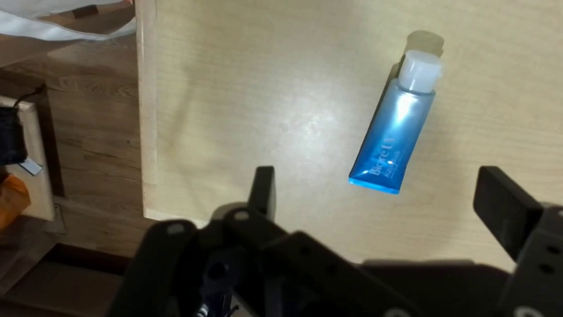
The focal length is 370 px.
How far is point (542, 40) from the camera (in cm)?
30.5
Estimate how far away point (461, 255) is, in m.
0.441
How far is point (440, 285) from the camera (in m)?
0.090
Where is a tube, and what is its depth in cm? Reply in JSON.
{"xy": [376, 174], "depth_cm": 36.9}
